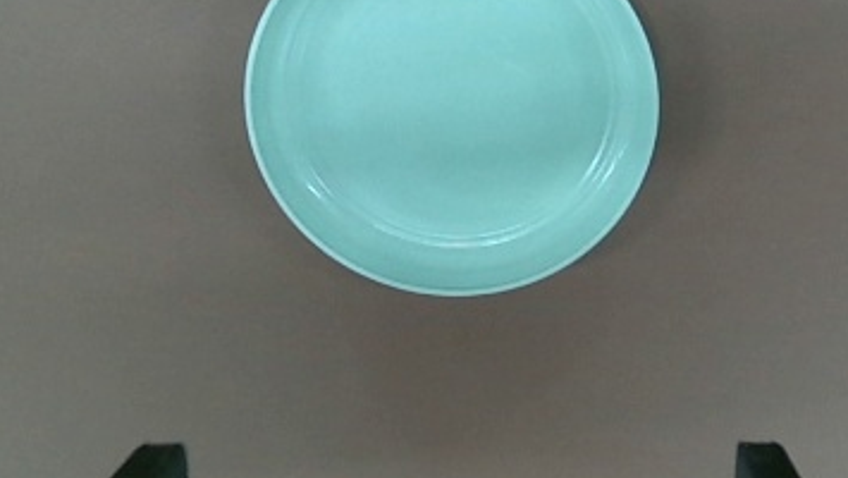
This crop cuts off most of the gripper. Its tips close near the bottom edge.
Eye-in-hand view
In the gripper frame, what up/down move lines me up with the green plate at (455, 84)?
up: 2.0 inches

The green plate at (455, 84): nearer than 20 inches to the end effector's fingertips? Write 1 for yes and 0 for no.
1

